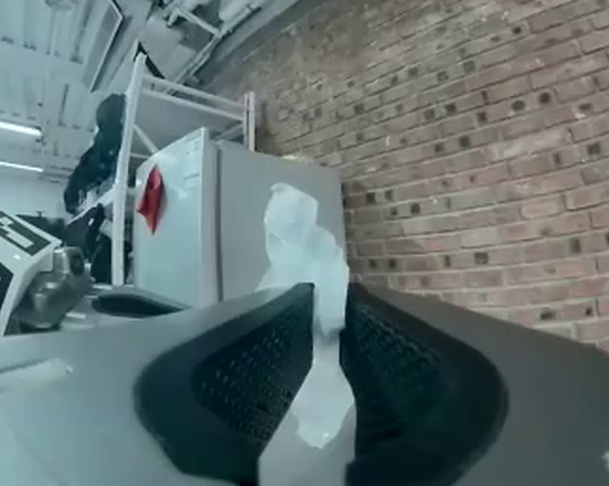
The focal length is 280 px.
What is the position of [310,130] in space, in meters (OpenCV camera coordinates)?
(0.019, -0.480, 1.162)

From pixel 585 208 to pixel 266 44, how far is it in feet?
5.439

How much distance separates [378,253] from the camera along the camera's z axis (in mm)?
994

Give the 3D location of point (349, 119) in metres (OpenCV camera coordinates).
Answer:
(0.174, -0.472, 1.015)

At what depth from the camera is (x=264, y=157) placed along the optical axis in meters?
0.737

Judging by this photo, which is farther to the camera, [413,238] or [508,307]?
[413,238]

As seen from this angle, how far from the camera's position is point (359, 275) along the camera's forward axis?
1058 mm

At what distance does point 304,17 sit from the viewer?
113.6 cm

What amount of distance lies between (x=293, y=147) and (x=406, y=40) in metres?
0.679

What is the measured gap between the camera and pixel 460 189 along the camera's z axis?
769mm

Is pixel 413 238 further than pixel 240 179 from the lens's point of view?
Yes

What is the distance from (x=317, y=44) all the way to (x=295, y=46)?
171mm

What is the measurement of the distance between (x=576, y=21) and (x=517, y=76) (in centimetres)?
25.5

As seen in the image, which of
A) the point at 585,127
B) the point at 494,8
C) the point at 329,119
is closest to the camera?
the point at 585,127

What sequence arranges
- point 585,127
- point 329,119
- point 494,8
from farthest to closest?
point 329,119 > point 494,8 > point 585,127

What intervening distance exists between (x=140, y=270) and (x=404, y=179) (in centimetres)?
90.5

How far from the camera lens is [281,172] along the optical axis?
2.579ft

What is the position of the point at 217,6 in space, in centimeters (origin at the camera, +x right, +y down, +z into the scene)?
(-54.2, -129.0, 121.3)

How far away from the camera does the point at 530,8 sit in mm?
496

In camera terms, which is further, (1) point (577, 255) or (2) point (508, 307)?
(2) point (508, 307)

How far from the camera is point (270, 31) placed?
1.327m

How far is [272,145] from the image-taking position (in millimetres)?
1343

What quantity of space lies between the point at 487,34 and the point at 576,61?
0.289 m
